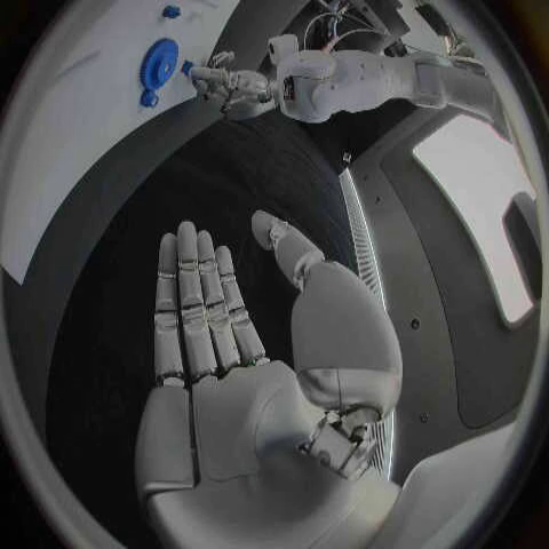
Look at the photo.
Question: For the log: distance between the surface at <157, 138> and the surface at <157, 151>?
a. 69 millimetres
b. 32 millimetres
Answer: b. 32 millimetres

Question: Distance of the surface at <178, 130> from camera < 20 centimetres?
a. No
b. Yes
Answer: a. No

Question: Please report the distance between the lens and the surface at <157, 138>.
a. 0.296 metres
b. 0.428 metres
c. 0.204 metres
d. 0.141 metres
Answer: c. 0.204 metres

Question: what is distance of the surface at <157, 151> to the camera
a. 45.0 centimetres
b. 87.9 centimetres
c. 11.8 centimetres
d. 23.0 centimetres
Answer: d. 23.0 centimetres

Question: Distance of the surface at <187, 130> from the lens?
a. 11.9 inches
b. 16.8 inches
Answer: a. 11.9 inches

